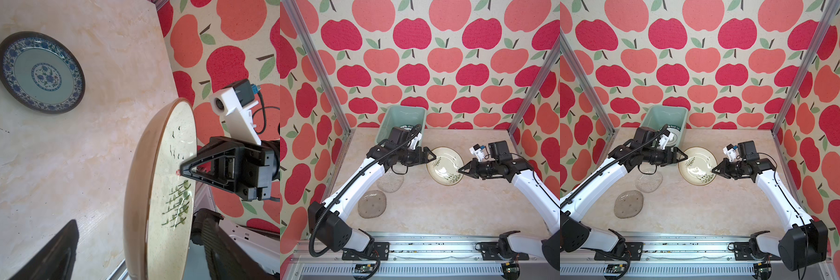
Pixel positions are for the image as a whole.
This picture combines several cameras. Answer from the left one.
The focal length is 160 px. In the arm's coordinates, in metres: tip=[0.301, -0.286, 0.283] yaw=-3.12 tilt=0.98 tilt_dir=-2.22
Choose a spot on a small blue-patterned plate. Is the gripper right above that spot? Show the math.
Small blue-patterned plate: at (40, 72)
Going straight down, the gripper lands at: (140, 227)
Error right in the picture ~ -0.028 m
Error up in the picture ~ 0.220 m
Picture right, in the arm's axes = (cos(yaw), sin(yaw)) = (cos(-3.12), sin(-3.12)) = (-1.000, -0.022)
Picture up, in the arm's axes = (-sin(yaw), cos(yaw)) = (0.022, -1.000)
Move = error right * picture right + error up * picture up = -0.028 * (-1.000, -0.022) + 0.220 * (0.022, -1.000) = (0.033, -0.219) m
Target = tip + move = (0.301, -0.286) + (0.033, -0.219) = (0.334, -0.505) m
Length of the move = sqrt(0.033**2 + (-0.219)**2) = 0.221 m
Lined up (within 0.02 m)? 0.221 >= 0.02, so no
